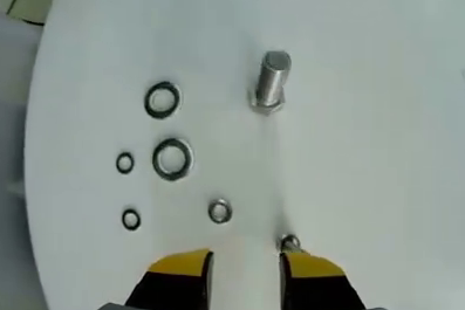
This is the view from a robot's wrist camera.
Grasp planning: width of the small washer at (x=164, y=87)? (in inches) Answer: about 1.4 inches
